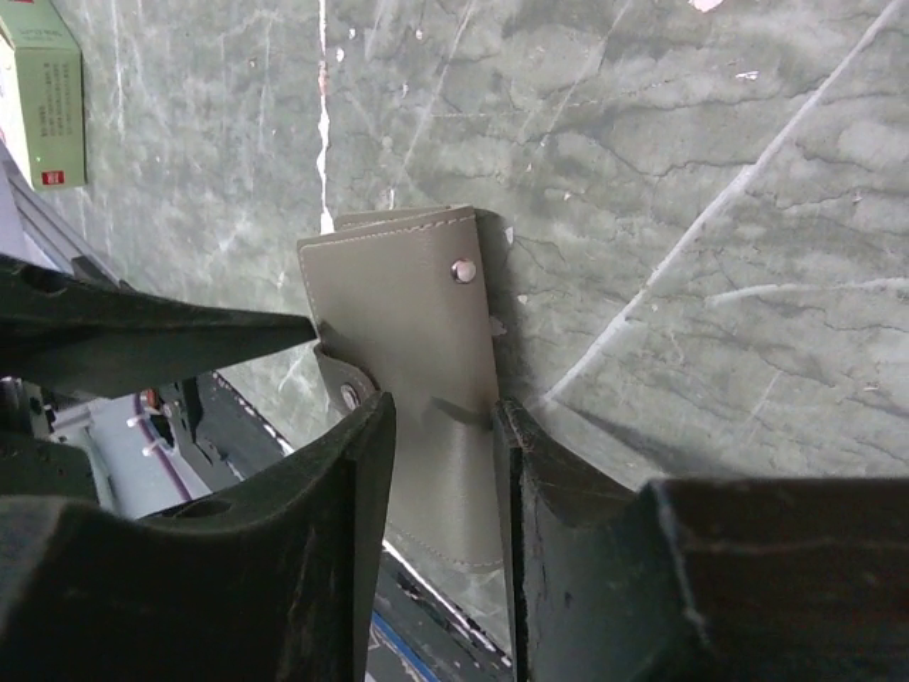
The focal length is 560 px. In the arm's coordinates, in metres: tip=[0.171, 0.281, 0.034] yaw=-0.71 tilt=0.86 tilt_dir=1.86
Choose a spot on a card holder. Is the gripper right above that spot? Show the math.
Card holder: at (395, 287)
Going straight down, the gripper lands at: (473, 389)
Gap right in the picture ≈ -0.025 m
Gap up in the picture ≈ 0.025 m
Picture right, in the arm's axes = (cos(yaw), sin(yaw)) = (cos(-0.71), sin(-0.71)) = (0.758, -0.652)
Picture up, in the arm's axes = (-sin(yaw), cos(yaw)) = (0.652, 0.758)
Move = gap right * picture right + gap up * picture up = -0.025 * (0.758, -0.652) + 0.025 * (0.652, 0.758) = (-0.003, 0.035) m
Goal = tip + move = (0.171, 0.281) + (-0.003, 0.035) = (0.168, 0.316) m
Length of the move = sqrt((-0.003)^2 + 0.035^2) = 0.035 m
Lined up (within 0.02 m)? 0.035 >= 0.02, so no
